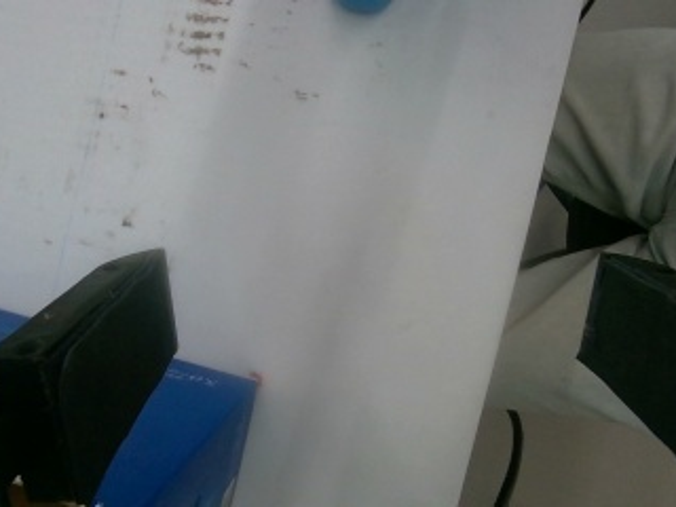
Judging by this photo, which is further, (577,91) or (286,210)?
(577,91)

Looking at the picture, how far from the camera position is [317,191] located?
11.77 inches

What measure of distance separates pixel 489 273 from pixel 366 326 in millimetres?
85

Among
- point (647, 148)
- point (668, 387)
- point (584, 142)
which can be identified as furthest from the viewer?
point (584, 142)

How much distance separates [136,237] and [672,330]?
0.986 ft

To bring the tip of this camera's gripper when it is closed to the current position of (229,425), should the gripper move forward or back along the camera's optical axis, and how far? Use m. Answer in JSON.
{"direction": "forward", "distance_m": 0.129}

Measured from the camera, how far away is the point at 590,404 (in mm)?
415

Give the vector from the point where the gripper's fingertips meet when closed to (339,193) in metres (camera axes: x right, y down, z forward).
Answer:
(-0.008, -0.047, 0.185)

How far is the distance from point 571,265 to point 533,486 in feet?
2.064

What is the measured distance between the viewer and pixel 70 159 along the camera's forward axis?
30.8 cm

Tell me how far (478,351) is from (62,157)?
12.03 inches

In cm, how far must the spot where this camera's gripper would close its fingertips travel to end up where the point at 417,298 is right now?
18.7

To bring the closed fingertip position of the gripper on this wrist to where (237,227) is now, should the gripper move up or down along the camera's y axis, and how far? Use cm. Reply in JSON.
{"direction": "up", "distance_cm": 2.5}

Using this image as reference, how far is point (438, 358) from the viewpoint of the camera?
0.963ft

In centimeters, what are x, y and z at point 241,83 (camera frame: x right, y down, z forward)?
(-6.4, -11.3, 30.3)

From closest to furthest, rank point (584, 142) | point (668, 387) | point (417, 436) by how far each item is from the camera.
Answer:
point (668, 387)
point (417, 436)
point (584, 142)

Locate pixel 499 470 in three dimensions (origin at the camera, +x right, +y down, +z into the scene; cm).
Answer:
(30.9, 41.5, 87.9)

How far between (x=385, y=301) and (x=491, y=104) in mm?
143

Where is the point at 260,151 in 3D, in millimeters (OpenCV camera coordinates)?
(-51, -67, 301)

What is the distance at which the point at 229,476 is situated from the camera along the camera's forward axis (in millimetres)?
268

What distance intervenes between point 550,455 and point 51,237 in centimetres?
92.6

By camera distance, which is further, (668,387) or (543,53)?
(543,53)

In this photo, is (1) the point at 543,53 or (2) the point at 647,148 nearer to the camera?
(1) the point at 543,53

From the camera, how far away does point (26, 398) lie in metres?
0.059

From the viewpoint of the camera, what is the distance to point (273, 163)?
0.301m

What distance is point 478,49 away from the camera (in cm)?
29.5

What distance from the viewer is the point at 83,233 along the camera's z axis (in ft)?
1.006
